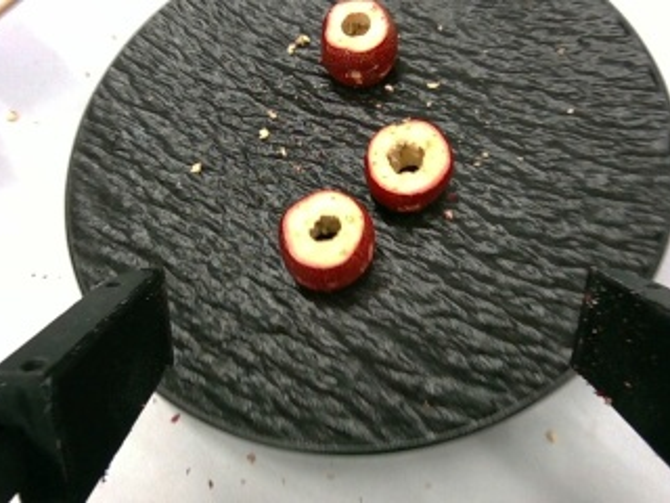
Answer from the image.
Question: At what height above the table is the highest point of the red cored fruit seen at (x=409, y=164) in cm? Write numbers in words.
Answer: three centimetres

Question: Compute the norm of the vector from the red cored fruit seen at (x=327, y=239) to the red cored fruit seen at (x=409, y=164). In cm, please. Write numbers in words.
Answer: four centimetres

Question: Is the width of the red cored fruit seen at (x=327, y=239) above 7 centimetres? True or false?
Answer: false

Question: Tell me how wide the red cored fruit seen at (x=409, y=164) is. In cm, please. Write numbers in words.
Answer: three centimetres

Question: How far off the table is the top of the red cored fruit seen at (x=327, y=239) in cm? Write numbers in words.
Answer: three centimetres

